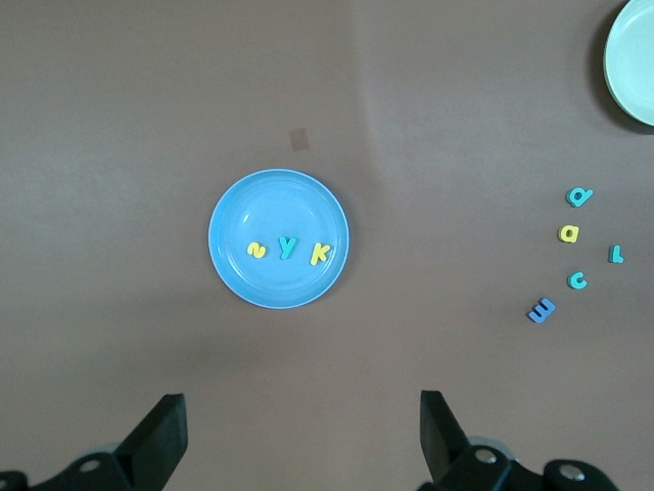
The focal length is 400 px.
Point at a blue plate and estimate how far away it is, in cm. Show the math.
Position in the image: (276, 205)
Edges: (208, 238), (348, 238)
Apparent size = 348 − 208 = 140 px
True size ≈ 19.9 cm
Distance = focal length × true size ÷ apparent size = 400 × 19.9 ÷ 140 = 56.9 cm
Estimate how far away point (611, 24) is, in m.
0.554
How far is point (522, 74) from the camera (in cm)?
56.0
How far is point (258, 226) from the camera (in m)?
0.577
